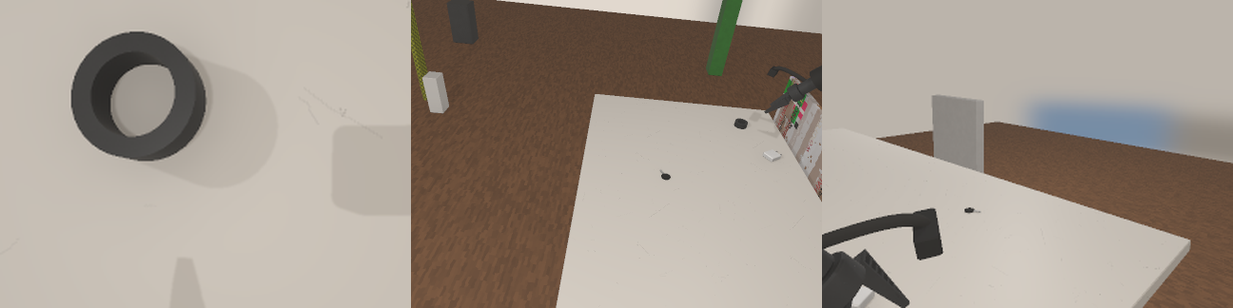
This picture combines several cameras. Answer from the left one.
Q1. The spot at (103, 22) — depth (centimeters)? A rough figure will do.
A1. 22 cm

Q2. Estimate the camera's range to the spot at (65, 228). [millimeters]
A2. 213 mm

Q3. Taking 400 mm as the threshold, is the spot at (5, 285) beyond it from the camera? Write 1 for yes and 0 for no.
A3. 0

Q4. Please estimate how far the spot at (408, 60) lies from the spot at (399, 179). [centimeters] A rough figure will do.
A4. 5 cm

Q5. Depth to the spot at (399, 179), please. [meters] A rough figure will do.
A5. 0.19 m

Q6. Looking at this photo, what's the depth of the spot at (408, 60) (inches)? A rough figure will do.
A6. 7 in

